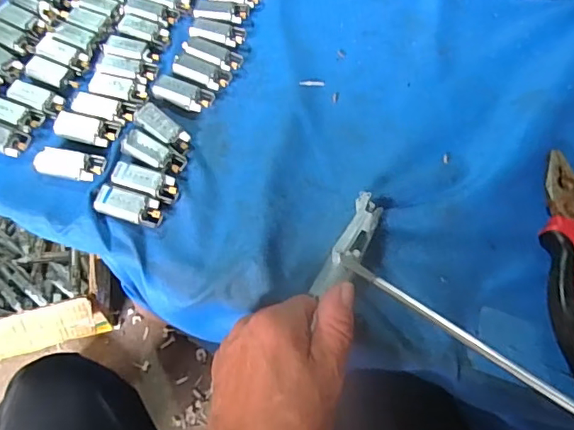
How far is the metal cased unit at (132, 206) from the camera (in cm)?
35.7
